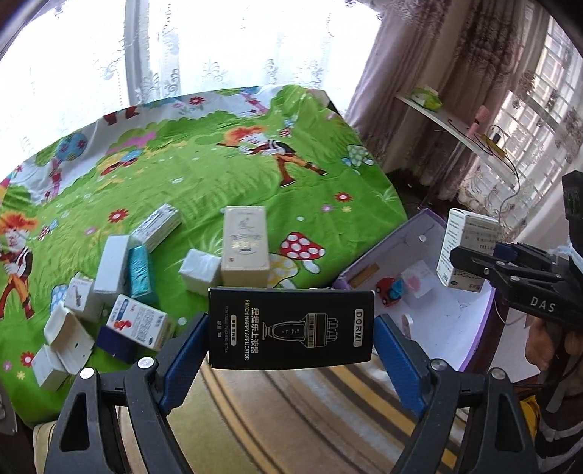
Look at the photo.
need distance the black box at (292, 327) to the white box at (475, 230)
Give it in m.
Roughly 0.170 meters.
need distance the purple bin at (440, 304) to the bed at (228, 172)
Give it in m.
Roughly 0.525 meters.
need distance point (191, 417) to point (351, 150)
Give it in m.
Roughly 0.524 meters.
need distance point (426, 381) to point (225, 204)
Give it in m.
Roughly 0.351 meters.
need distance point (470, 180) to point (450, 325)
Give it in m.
Roughly 1.481 meters.
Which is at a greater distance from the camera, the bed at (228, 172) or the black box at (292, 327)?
The bed.
